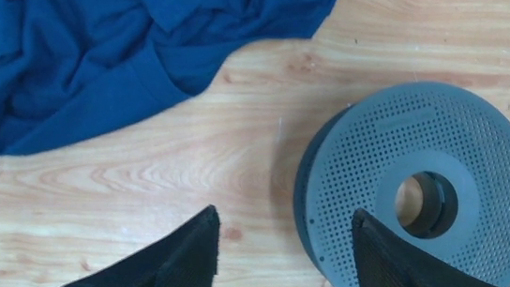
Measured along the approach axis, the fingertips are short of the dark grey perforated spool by 15 cm.
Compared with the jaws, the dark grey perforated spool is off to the right.
